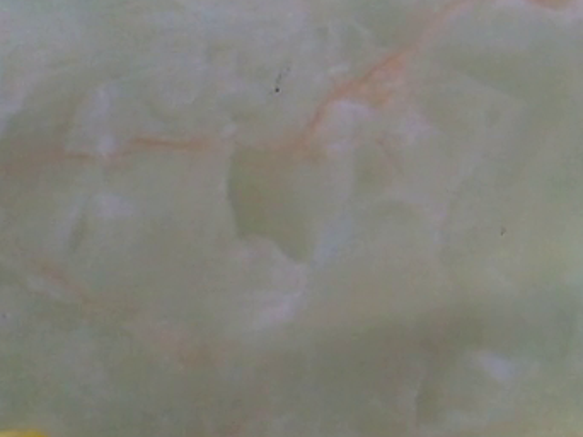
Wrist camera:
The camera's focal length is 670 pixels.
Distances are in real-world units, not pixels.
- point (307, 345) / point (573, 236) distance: 4.6 centimeters
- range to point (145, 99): 11.5 centimeters
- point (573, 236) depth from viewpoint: 10.4 centimeters
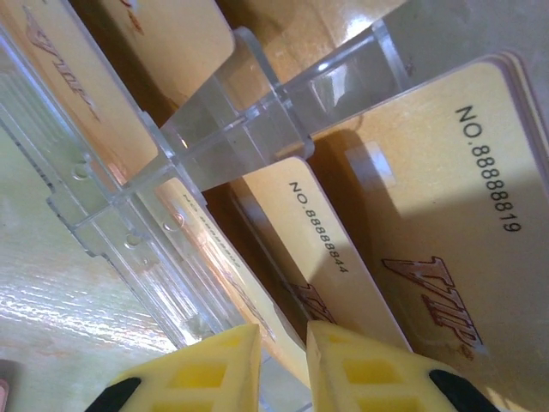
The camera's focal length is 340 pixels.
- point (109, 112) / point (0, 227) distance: 9.8 centimeters
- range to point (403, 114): 6.0 centimeters
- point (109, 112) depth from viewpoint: 8.9 centimeters
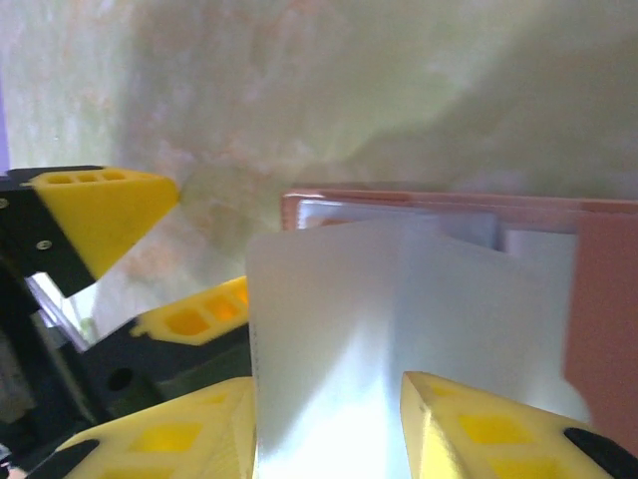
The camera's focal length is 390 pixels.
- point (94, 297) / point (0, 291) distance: 22.5 centimeters
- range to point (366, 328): 11.2 centimeters
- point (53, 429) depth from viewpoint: 10.0 centimeters
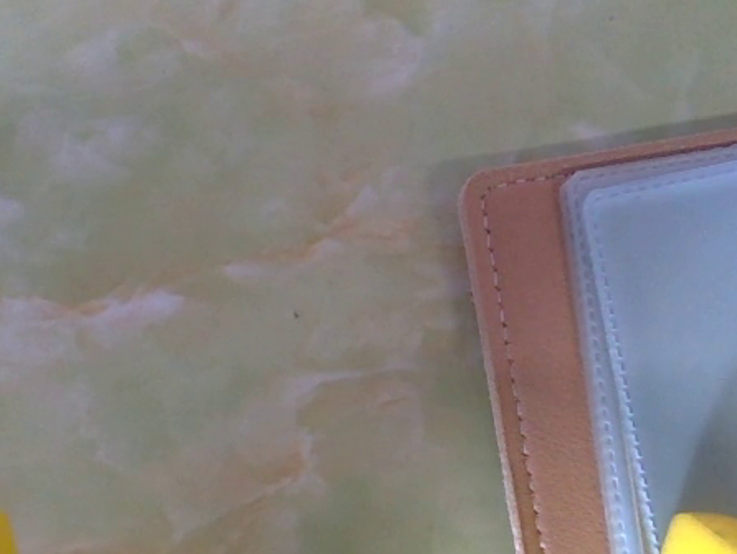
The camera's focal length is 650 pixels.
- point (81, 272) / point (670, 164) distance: 10.2 centimeters
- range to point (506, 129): 11.4 centimeters
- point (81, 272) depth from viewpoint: 11.4 centimeters
